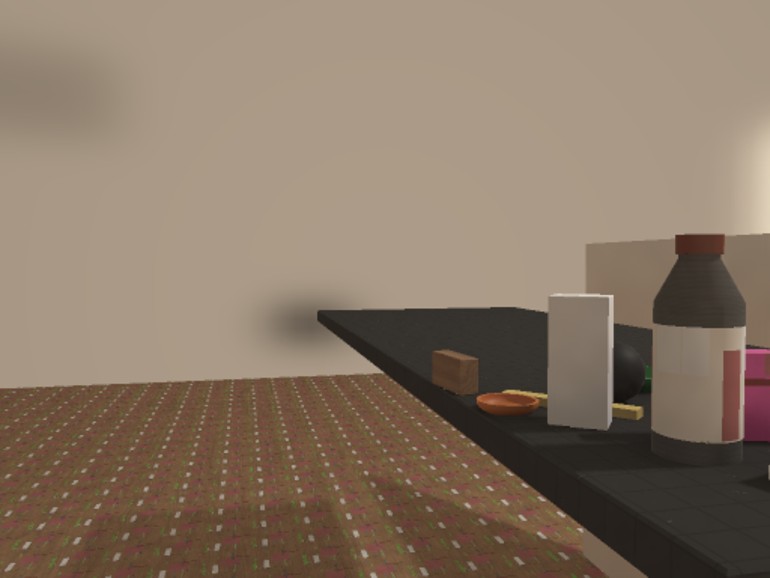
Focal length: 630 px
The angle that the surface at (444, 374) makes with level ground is 90°.
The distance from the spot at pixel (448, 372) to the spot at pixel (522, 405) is 12.2 cm.
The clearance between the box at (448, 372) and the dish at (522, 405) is 4.2 cm.
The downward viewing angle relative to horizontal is 2°.
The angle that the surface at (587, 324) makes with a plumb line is 0°.
